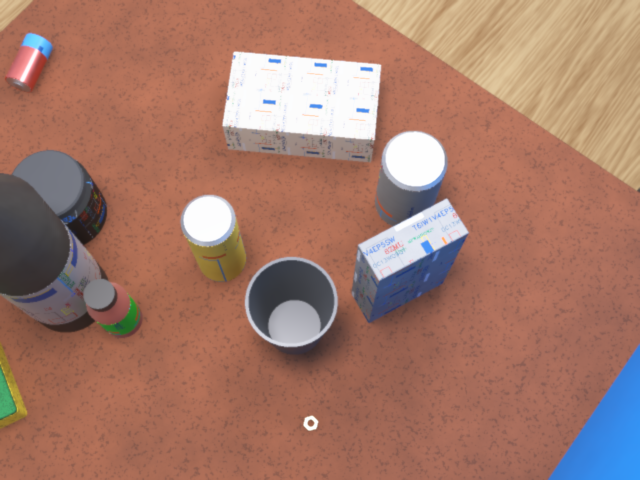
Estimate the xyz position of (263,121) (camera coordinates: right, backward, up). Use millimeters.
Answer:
(-62, -918, 130)

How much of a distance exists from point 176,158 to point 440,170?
31.9 cm

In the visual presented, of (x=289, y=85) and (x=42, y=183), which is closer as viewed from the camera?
(x=42, y=183)

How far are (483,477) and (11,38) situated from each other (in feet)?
2.460

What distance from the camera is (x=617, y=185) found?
37.85 inches

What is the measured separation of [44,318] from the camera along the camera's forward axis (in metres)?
0.843

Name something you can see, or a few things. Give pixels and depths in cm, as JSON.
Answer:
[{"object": "cup", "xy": [291, 304], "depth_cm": 91.2}, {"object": "battery", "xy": [29, 63], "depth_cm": 97.7}]

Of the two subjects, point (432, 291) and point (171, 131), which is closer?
point (432, 291)

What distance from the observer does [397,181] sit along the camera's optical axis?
0.832 meters

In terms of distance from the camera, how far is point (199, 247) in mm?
808

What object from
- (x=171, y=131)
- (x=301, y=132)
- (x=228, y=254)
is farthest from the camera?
(x=171, y=131)

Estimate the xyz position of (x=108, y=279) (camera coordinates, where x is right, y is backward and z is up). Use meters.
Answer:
(-0.234, -0.925, -0.044)

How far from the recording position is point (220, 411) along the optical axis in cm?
87.9

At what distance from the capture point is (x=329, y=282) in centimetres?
81.2

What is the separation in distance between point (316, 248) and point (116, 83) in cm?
31.7

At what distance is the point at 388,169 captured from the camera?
2.741 feet

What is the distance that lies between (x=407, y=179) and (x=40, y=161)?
378 millimetres

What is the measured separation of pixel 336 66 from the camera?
3.085 feet
